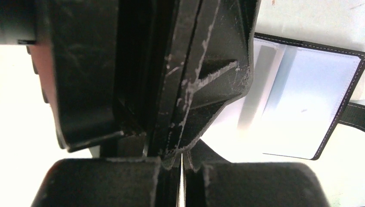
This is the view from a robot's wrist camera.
Which way, and how far, should the hand shift sideways to be centered on the pale grey-blue credit card at x=314, y=108? I need it in inches. Digits only. Count left as positive.
-4.8
How far in the gripper's pointing direction does the pale grey-blue credit card at x=314, y=108 lie beyond the fingertips? I need it in inches. Digits only.
0.8
